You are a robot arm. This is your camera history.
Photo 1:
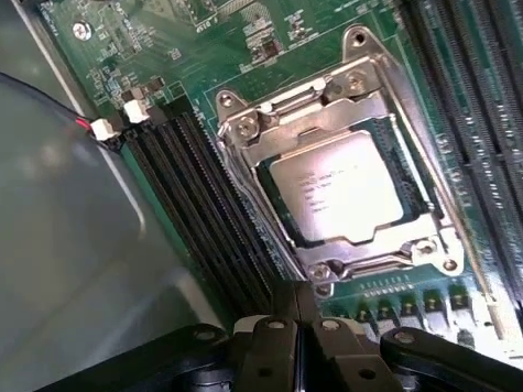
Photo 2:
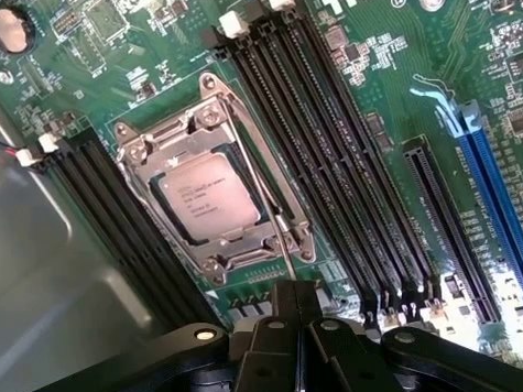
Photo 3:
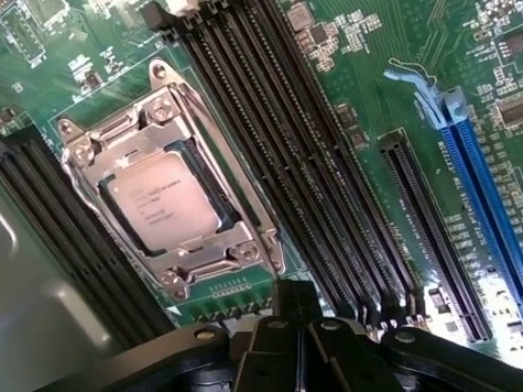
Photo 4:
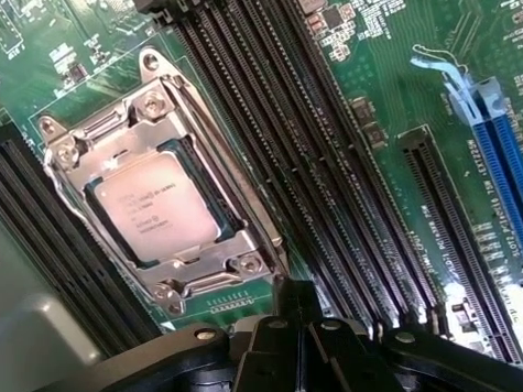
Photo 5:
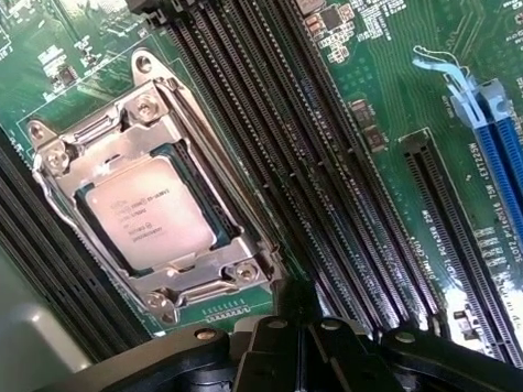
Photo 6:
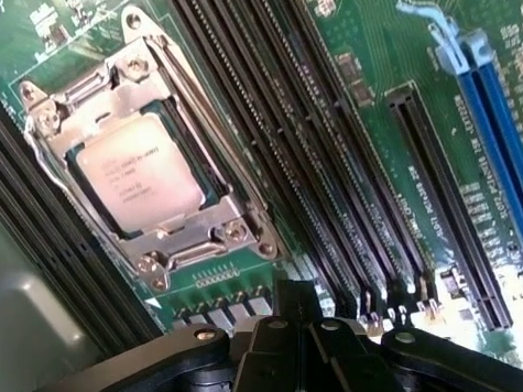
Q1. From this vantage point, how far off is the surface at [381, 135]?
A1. Roughly 0.140 meters from the viewpoint.

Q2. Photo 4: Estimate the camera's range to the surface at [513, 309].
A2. About 0.154 meters from the camera.

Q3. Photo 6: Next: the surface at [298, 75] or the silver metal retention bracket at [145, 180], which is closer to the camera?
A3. Should be the surface at [298, 75].

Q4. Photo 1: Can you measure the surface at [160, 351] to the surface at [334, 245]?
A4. I get 0.098 meters.

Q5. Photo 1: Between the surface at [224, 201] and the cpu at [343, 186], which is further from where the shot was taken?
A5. Farther: the surface at [224, 201]

